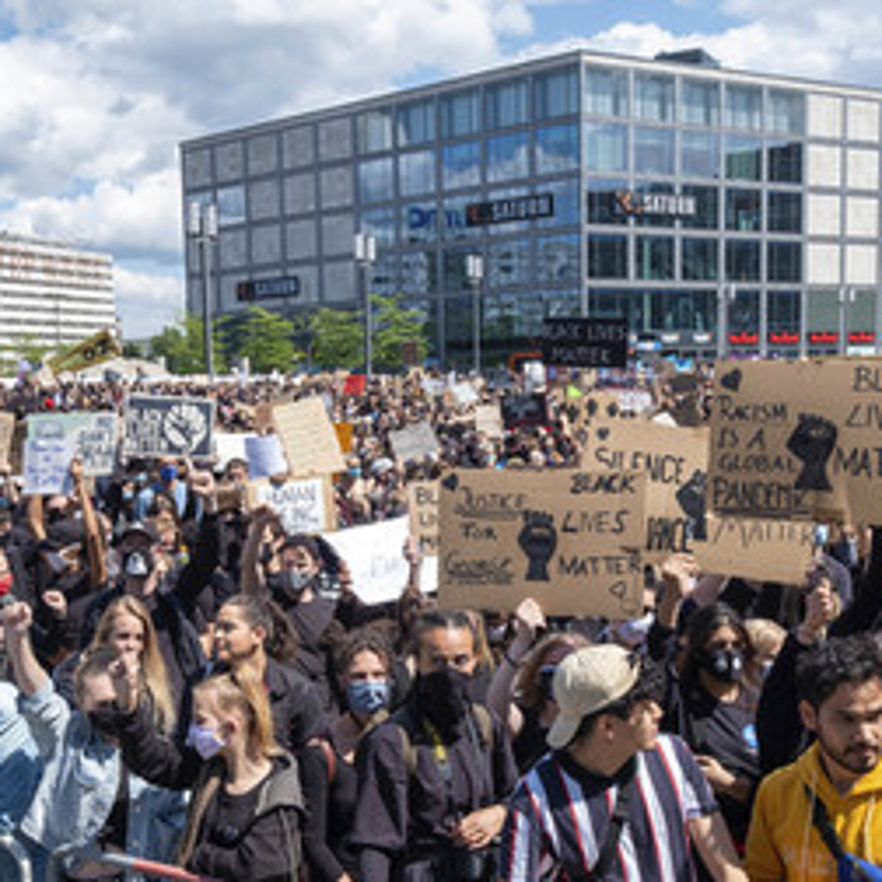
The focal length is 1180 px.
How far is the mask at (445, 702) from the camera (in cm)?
287.0
